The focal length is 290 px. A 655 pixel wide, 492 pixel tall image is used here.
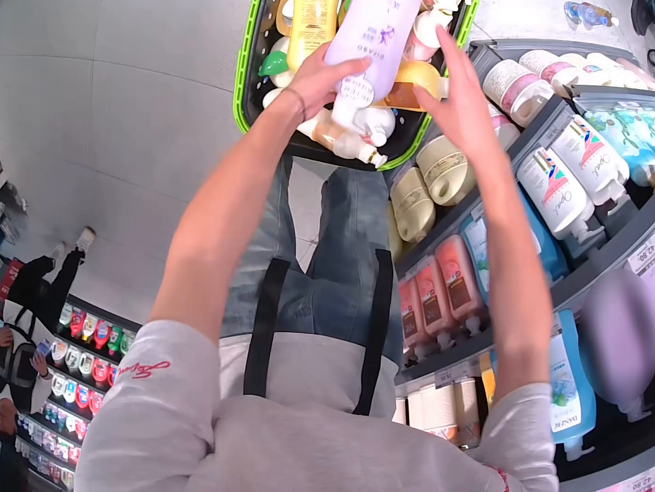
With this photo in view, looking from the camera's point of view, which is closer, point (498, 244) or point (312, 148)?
point (498, 244)

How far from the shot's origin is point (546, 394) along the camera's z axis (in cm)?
20.1

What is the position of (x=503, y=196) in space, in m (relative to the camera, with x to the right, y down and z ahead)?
(0.191, -0.052, 0.262)

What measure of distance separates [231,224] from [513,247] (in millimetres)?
296

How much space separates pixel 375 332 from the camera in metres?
0.433

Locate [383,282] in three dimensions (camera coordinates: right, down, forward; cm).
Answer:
(9.7, 6.3, 48.8)

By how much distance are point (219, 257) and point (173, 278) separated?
5.2cm

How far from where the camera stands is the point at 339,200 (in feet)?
2.262

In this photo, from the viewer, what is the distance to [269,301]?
42.3 cm

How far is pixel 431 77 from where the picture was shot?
14.76 inches

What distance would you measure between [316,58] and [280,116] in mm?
118

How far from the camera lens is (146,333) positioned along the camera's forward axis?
17.8cm

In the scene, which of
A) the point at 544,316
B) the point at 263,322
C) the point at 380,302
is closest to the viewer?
the point at 544,316

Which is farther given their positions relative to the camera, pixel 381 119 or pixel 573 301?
pixel 381 119

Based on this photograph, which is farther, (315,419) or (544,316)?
(544,316)

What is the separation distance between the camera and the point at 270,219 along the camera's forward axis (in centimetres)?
49.8

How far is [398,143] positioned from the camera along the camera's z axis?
1.766 feet

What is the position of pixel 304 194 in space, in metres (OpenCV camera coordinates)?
(-0.102, -0.229, 1.248)

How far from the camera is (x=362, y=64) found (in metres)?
0.319

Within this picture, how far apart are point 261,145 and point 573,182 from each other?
21.67 inches

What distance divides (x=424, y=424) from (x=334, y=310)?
469 millimetres

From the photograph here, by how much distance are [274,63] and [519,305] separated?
55.1 centimetres

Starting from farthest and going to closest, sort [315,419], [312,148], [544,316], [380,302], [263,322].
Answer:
[312,148], [380,302], [263,322], [544,316], [315,419]
